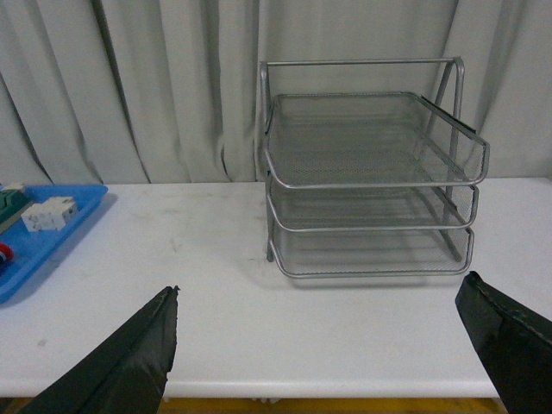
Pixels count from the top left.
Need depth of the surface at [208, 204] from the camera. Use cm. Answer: 66.7cm
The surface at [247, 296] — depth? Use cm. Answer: 46.2cm
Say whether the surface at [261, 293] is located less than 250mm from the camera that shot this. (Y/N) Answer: N
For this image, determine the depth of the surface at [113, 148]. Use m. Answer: 0.687m
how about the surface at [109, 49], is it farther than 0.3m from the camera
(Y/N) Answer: Y
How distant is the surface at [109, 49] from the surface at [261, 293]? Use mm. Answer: 499mm
